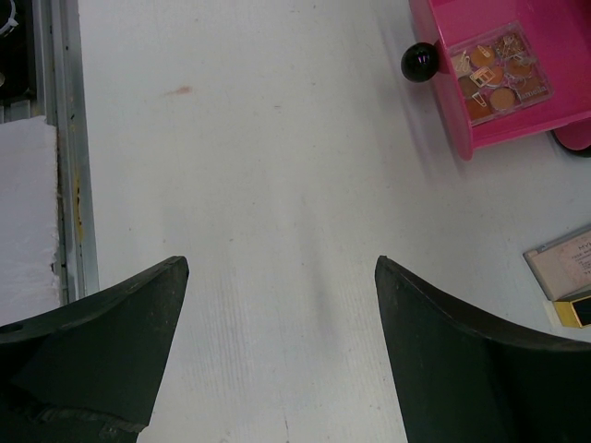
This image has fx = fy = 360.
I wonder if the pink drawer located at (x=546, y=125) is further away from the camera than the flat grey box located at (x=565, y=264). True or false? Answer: false
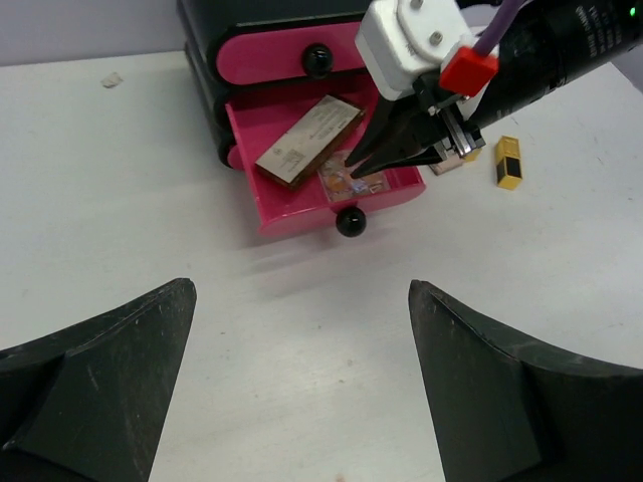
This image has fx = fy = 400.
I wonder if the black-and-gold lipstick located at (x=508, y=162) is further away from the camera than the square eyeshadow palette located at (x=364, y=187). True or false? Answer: true
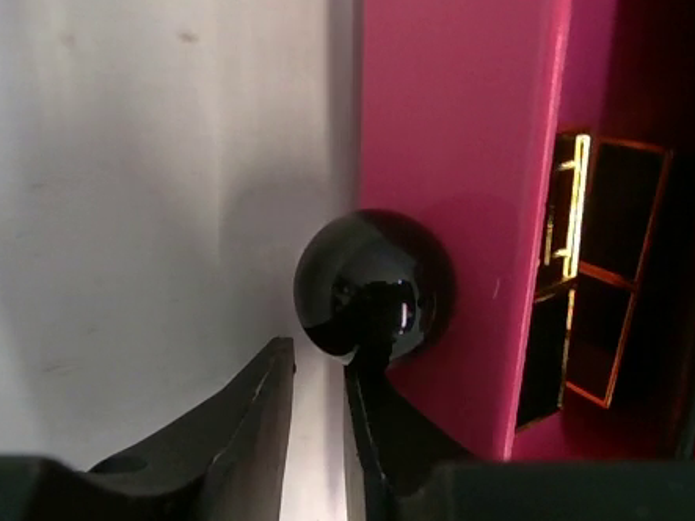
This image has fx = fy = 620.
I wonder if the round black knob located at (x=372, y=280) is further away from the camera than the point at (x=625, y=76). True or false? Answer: false
